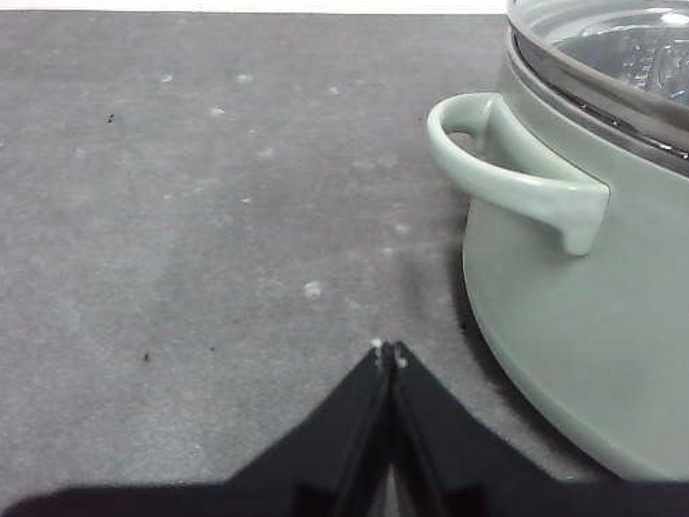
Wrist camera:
How far does point (341,48) lie from the point of view of this shot?
approximately 623 millimetres
Is point (262,64) or point (226,184) the nearer one?
point (226,184)
What's the range from the camera to point (641,270)?
approximately 177 millimetres
Estimate the true distance between point (226,184) and point (438,54).
approximately 307 millimetres
Roughly how far is point (262,64) from point (641,270) in the actual scene?
approximately 475 millimetres
is point (438,54) nearer to camera compared to point (364,423)
Return a boolean.
false
the depth at point (161,452)?
approximately 250 millimetres
